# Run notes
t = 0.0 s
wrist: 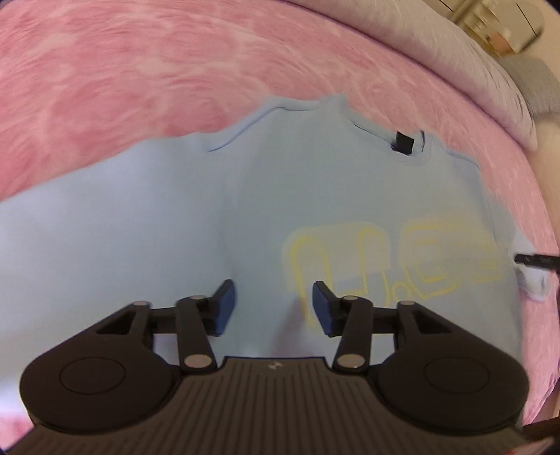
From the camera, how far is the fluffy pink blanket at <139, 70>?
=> 21.3 centimeters
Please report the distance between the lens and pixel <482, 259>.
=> 27.6 centimeters
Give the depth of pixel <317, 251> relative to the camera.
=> 19.1 centimeters
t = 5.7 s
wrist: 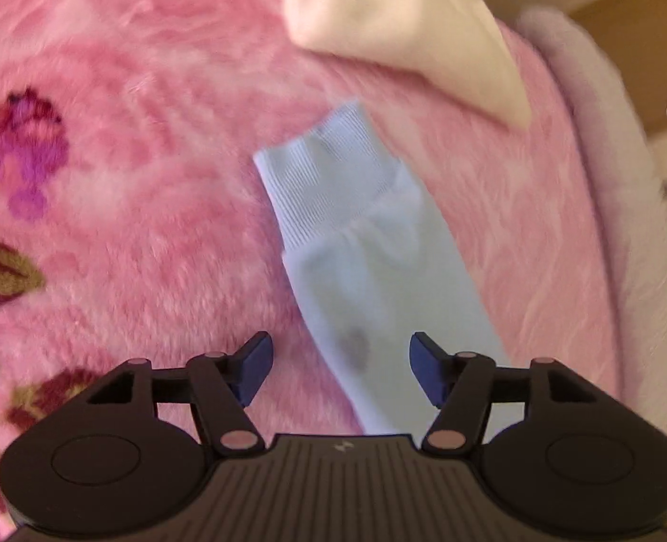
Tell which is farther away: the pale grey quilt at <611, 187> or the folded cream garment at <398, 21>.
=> The pale grey quilt
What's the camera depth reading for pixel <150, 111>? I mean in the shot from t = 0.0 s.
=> 20.0 centimeters
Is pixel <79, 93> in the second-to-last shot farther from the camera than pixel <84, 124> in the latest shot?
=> Yes
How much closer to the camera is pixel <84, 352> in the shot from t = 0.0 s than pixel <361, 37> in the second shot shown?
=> 12.8 centimeters
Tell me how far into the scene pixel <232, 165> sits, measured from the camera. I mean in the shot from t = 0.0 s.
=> 20.0 centimeters
